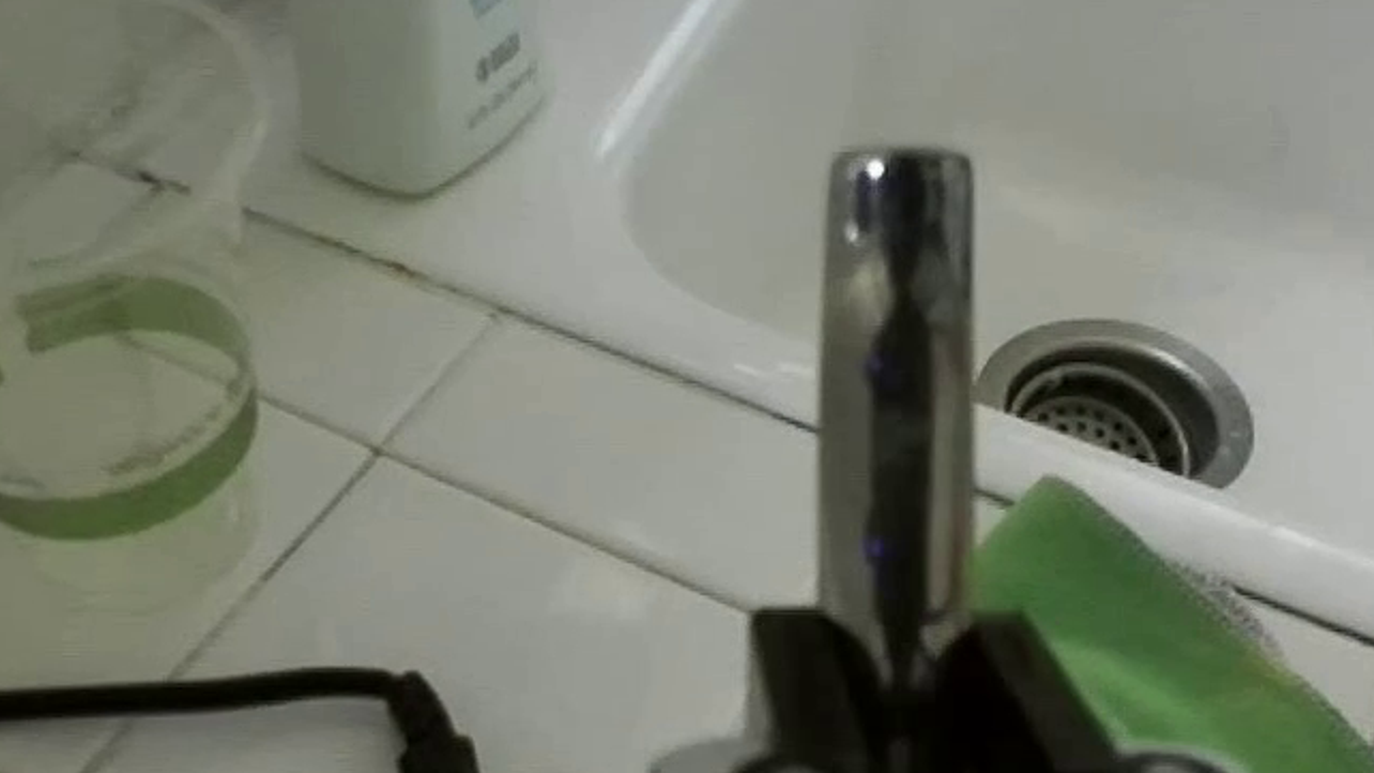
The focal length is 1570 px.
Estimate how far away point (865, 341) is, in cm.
16.5
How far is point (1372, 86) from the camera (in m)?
0.66
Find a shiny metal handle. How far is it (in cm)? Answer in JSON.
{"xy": [891, 307], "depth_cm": 16.4}
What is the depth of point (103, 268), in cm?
26.6
